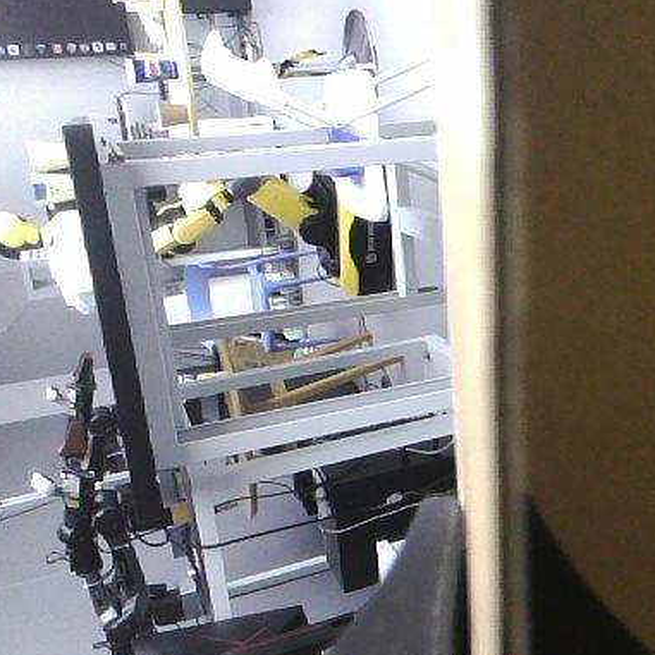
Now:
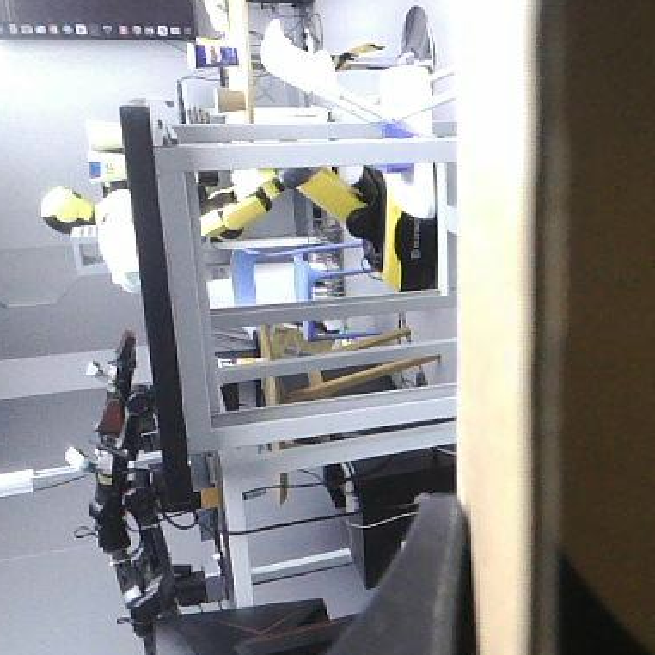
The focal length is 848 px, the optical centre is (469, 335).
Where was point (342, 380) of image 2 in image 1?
[307, 388]
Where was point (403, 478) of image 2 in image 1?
[374, 480]
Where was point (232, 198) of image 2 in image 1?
[181, 212]
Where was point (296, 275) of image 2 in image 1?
[252, 287]
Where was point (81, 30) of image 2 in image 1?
[14, 50]
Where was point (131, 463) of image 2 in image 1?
[98, 484]
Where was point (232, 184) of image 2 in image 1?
[180, 199]
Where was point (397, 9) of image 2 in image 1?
[336, 13]
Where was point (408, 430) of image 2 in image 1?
[376, 432]
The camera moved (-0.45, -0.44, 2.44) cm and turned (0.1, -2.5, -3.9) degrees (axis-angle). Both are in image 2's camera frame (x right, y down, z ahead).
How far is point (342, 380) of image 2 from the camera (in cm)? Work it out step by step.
Same point in image 1: (307, 388)
Lens distortion: small
With the camera's turn undone = (307, 388) rotated by (-0.1, 2.5, 3.9) degrees = (342, 379)
Parallax in y = 379 - 380 = -1 px, too small to triangulate
Depth by eye ≈ 322.3 cm
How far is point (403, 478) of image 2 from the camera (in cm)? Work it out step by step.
Same point in image 1: (374, 480)
Lens distortion: small
With the camera's turn undone = (374, 480) rotated by (-0.1, 2.5, 3.9) degrees = (402, 475)
Parallax in y = 475 - 478 = -3 px, too small to triangulate
Depth by eye ≈ 230.5 cm
